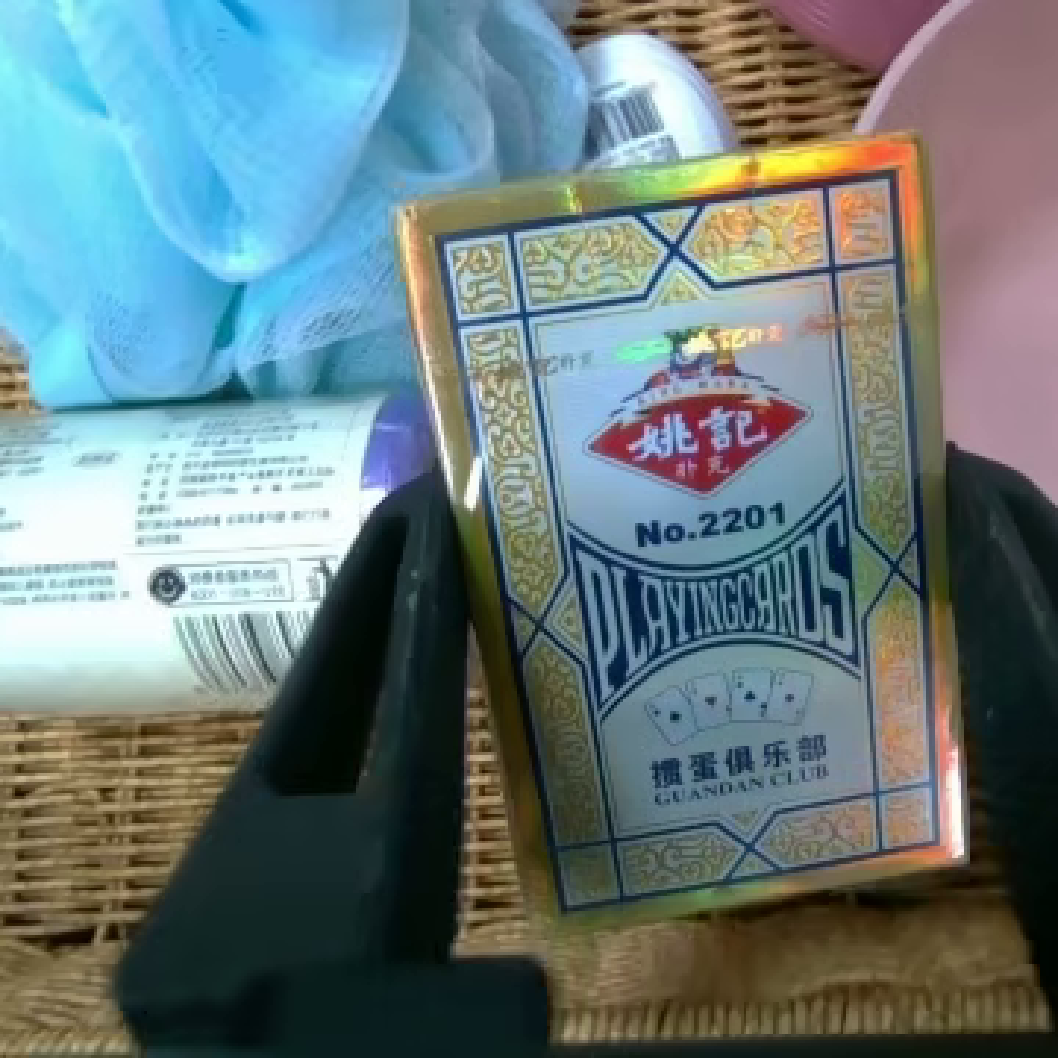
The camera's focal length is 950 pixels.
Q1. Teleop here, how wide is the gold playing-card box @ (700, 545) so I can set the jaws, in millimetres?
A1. 55 millimetres

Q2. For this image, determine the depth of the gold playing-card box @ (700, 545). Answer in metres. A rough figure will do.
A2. 0.11 metres

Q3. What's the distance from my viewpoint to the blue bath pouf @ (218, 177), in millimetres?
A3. 151 millimetres

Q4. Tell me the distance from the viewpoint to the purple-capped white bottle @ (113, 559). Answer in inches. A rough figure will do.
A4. 7 inches

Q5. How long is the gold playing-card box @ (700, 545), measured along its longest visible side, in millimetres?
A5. 90 millimetres

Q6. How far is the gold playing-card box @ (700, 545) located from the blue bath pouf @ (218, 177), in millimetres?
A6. 103 millimetres

